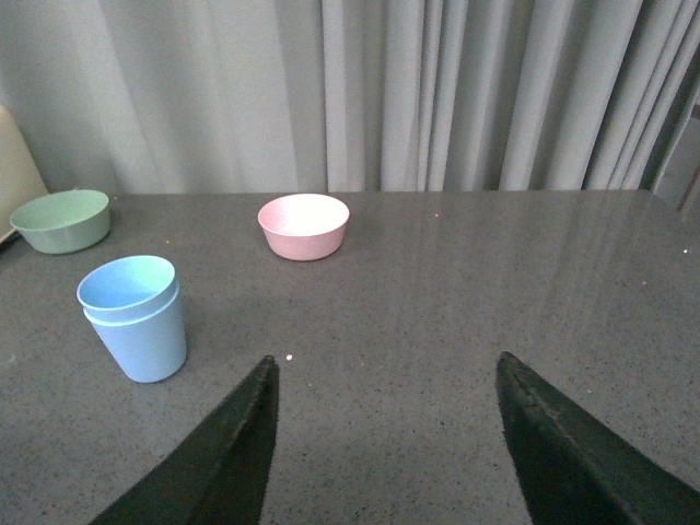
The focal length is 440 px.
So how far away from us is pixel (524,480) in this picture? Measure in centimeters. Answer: 8.6
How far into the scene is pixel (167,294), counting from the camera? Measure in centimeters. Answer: 36.1
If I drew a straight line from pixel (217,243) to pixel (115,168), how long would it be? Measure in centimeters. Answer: 27.1
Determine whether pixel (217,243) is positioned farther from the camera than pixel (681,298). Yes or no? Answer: yes
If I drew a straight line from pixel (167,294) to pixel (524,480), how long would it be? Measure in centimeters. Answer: 33.2
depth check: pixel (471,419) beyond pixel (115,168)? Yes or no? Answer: no
